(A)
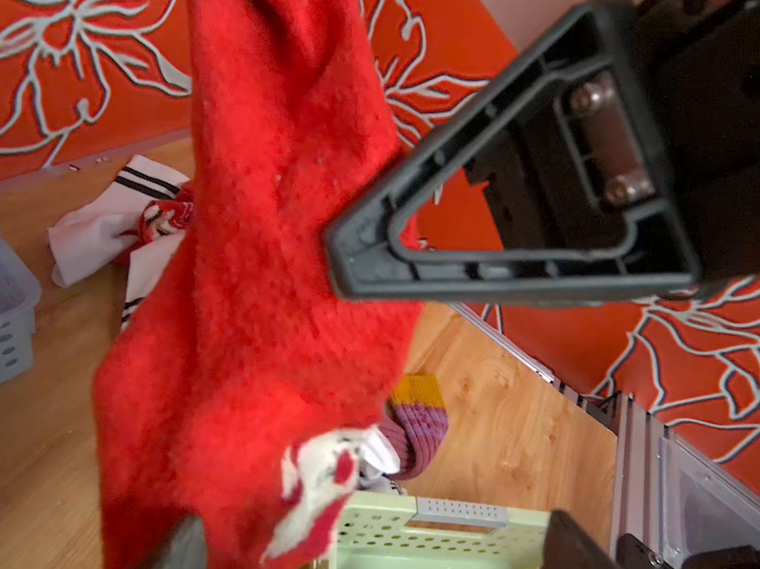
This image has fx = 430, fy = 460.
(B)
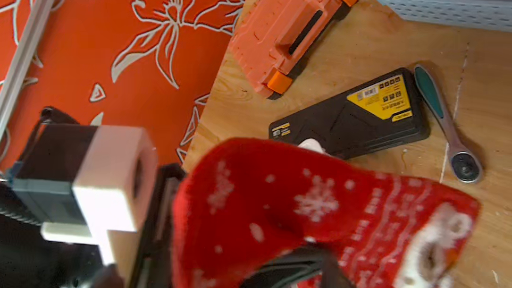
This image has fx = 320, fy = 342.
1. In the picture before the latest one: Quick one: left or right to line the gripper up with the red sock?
left
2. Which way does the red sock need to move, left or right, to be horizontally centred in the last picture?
left
